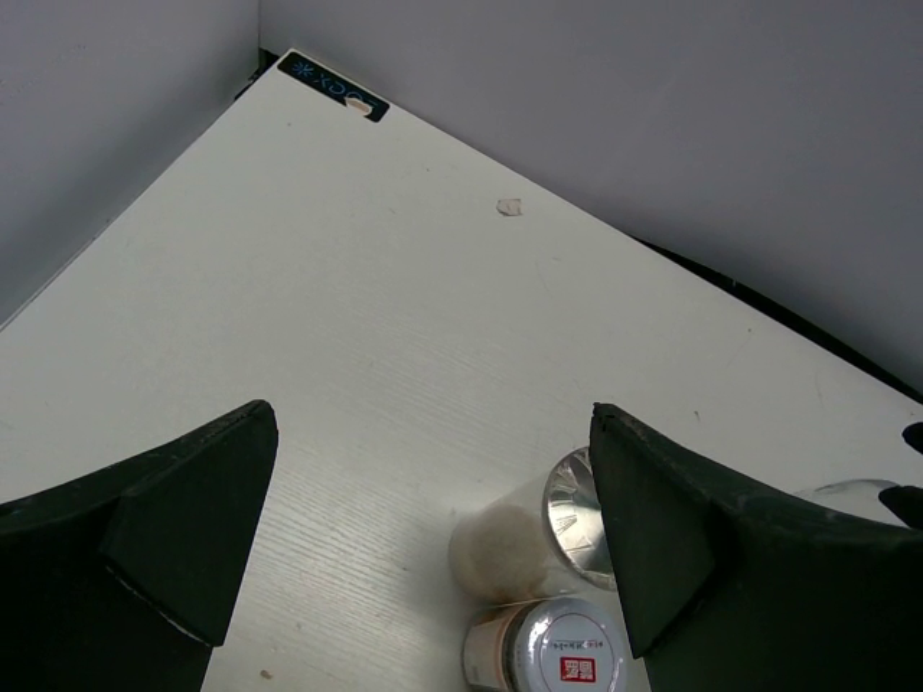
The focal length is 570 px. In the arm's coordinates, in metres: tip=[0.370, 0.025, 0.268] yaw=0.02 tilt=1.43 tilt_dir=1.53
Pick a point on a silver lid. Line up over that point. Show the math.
Silver lid: at (571, 511)
Spot straight below the gripper: (301, 572)
Offset right in the image ≈ 0.103 m
Offset up in the image ≈ 0.010 m
Image right, in the arm's axes = (cos(yaw), sin(yaw)) = (cos(0.02), sin(0.02)) = (1.000, 0.020)
Image up, in the arm's axes = (-sin(yaw), cos(yaw)) = (-0.020, 1.000)
Move = offset right × image right + offset up × image up = 0.103 × (1.000, 0.020) + 0.010 × (-0.020, 1.000) = (0.103, 0.012) m
New position = tip + move = (0.370, 0.025) + (0.103, 0.012) = (0.473, 0.037) m
Distance to move = √(0.103² + 0.012²) = 0.104 m
Already lined up (within 0.02 m)? 0.104 ≥ 0.02, so no
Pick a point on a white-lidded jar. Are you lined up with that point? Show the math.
White-lidded jar: at (553, 645)
Spot straight below the gripper: (301, 572)
Offset right in the image ≈ 0.121 m
Offset up in the image ≈ -0.043 m
Image right, in the arm's axes = (cos(yaw), sin(yaw)) = (cos(0.02), sin(0.02)) = (1.000, 0.020)
Image up, in the arm's axes = (-sin(yaw), cos(yaw)) = (-0.020, 1.000)
Move = offset right × image right + offset up × image up = 0.121 × (1.000, 0.020) + (-0.043) × (-0.020, 1.000) = (0.122, -0.041) m
New position = tip + move = (0.370, 0.025) + (0.122, -0.041) = (0.492, -0.016) m
Distance to move = √(0.122² + (-0.041)²) = 0.129 m
Lined up (within 0.02 m)? 0.129 ≥ 0.02, so no
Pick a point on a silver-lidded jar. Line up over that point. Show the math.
Silver-lidded jar: at (534, 544)
Spot straight below the gripper: (301, 572)
Offset right in the image ≈ 0.095 m
Offset up in the image ≈ -0.001 m
Image right, in the arm's axes = (cos(yaw), sin(yaw)) = (cos(0.02), sin(0.02)) = (1.000, 0.020)
Image up, in the arm's axes = (-sin(yaw), cos(yaw)) = (-0.020, 1.000)
Move = offset right × image right + offset up × image up = 0.095 × (1.000, 0.020) + (-0.001) × (-0.020, 1.000) = (0.095, 0.001) m
New position = tip + move = (0.370, 0.025) + (0.095, 0.001) = (0.465, 0.026) m
Distance to move = √(0.095² + 0.001²) = 0.095 m
Already lined up (within 0.02 m)? 0.095 ≥ 0.02, so no
